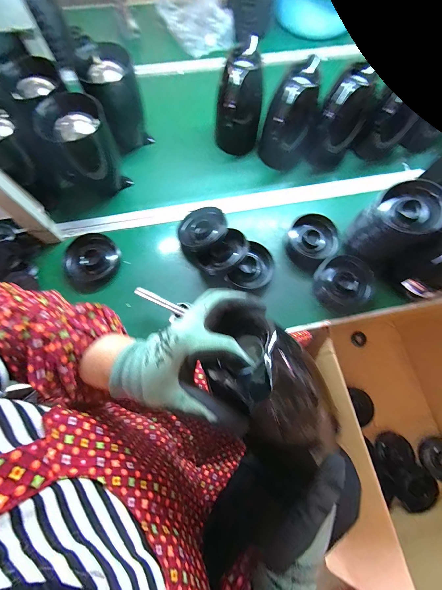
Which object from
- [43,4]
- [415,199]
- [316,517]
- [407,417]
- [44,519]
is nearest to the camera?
[44,519]

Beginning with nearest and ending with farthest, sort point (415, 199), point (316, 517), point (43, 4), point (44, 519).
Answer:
point (44, 519) < point (316, 517) < point (415, 199) < point (43, 4)

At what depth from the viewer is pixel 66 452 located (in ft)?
0.683

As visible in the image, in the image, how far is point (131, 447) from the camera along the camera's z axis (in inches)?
10.42

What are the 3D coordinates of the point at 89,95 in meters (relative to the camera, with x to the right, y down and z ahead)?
(-0.279, -0.423, 0.519)

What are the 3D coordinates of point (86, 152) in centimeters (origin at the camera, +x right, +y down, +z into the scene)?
(-32.7, -34.7, 59.6)

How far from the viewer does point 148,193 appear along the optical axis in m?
0.649

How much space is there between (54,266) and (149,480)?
1.672ft

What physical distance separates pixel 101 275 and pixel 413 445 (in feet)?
3.747

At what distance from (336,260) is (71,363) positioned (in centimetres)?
56.5

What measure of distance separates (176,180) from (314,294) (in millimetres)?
473

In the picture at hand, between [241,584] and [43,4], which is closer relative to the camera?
[241,584]

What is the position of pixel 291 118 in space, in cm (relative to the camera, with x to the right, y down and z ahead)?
(17.5, -43.5, 60.5)

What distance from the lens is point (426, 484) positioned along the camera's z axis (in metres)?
0.764

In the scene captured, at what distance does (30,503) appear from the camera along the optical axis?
171mm

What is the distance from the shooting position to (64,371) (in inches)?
9.29

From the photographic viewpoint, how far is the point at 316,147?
0.654m

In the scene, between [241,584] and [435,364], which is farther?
[435,364]

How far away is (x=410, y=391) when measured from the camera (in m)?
0.938

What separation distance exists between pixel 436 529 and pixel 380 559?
0.469m

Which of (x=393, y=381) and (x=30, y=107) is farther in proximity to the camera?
(x=393, y=381)

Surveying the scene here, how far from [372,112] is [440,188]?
28.2cm

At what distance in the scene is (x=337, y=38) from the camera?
85.3cm
